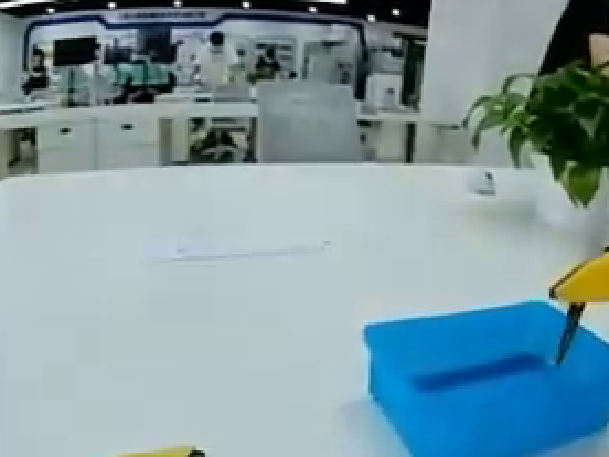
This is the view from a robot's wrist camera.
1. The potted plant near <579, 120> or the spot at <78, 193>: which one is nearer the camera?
the potted plant near <579, 120>
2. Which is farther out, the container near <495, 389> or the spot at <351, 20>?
the spot at <351, 20>
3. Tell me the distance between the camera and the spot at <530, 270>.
about 55.8 cm
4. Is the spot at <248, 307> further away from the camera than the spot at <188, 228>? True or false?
false
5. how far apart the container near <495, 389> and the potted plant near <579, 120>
about 49.7 cm
